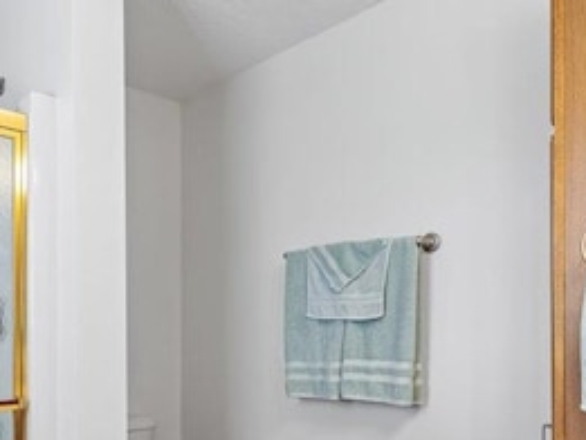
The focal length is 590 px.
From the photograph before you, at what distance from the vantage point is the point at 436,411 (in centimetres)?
212

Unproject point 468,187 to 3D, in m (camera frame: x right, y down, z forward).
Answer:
(0.57, -0.09, 2.18)

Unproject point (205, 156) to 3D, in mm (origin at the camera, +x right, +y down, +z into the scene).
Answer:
(-486, -319, 3170)

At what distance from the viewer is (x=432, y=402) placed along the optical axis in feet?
7.00

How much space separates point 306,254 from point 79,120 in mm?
1155

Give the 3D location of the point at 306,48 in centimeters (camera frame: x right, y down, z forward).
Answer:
(3, -71, 275)

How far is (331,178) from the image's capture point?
2573 mm

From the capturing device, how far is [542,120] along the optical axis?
6.71 ft

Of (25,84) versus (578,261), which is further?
(25,84)

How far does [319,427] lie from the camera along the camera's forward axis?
2437mm

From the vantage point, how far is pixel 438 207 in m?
2.24

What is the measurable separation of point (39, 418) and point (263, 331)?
1330 millimetres

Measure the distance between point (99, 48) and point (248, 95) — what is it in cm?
125

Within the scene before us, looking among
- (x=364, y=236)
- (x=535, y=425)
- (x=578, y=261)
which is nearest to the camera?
(x=578, y=261)

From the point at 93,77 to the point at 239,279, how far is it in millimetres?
1385

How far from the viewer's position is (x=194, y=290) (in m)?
3.12

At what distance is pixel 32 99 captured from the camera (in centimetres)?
168

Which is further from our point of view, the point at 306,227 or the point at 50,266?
the point at 306,227

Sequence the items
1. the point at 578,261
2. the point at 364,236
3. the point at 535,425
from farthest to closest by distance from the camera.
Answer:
the point at 364,236 > the point at 535,425 > the point at 578,261

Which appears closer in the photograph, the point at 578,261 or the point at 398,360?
the point at 578,261

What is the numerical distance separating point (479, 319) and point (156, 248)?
1.73 m

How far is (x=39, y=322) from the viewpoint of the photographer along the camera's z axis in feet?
5.24

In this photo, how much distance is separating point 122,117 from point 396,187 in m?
1.07
